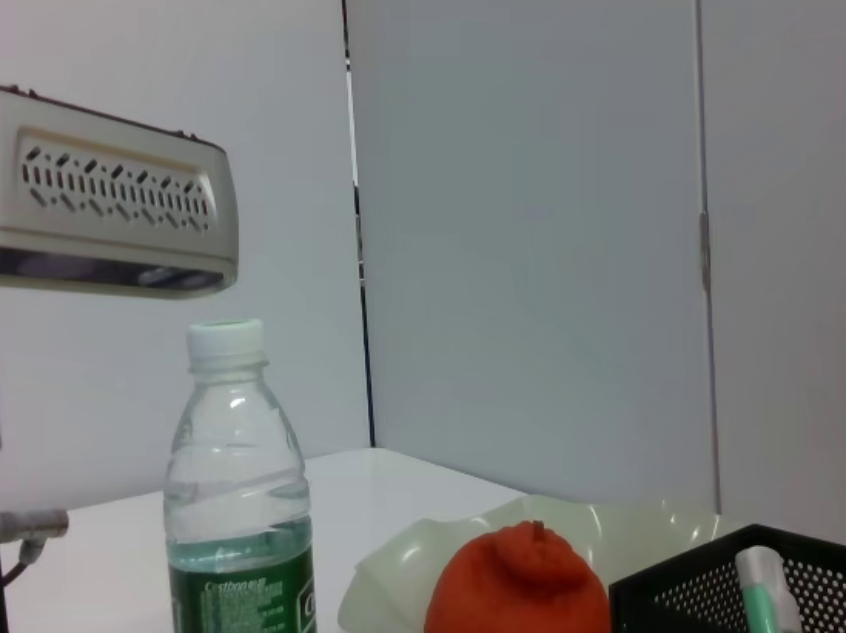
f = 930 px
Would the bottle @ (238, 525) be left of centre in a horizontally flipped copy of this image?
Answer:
no
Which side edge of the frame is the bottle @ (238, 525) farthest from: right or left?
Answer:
right
